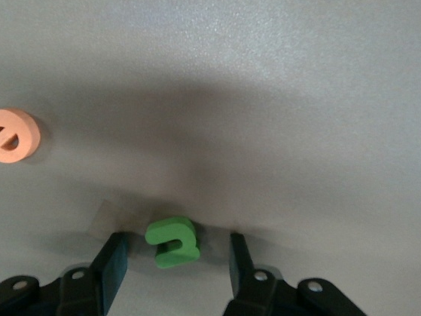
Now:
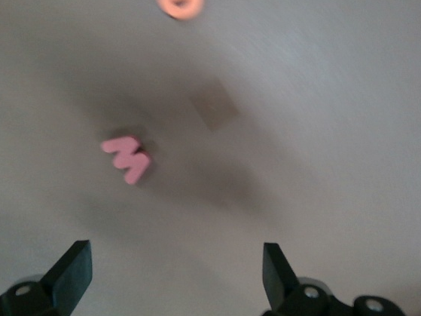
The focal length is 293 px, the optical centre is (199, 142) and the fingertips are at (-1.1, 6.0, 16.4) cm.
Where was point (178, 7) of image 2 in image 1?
[8, 151]
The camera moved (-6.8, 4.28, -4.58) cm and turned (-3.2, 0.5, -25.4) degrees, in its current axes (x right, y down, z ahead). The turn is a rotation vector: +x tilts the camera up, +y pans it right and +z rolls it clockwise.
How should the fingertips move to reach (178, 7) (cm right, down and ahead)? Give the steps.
In image 1: (8, 151)
Lens distortion: small
Without the rotation = (8, 151) rotated by (3.2, -0.5, 25.4) degrees = (21, 51)
Shift in x = 21 - 178 = -157 px
Pixels from centre = 21 - 199 = -178 px
Depth = (focal length · move right - pixels from centre · move ahead) / shift = (293 · (-6.8) - (-178) · (-4.58)) / (-157) = (-1992.4 - 815.24) / (-157) = -2807.64 / (-157) = 17.9 cm
Right of the camera = (x - centre x) · depth / focal length = (178 - 199) · 17.9 / 293 = -1.3 cm
Down from the camera = (y - centre y) · depth / focal length = (7 - 142) · 17.9 / 293 = -8.2 cm
From the fingertips = (right, down, depth) - fingertips = (-1.3, -8.2, 17.9) - (-1.1, 6.0, 16.4) = (-0.2, -14.2, 1.5) cm
If I closed now, would that point be between the fingertips? no
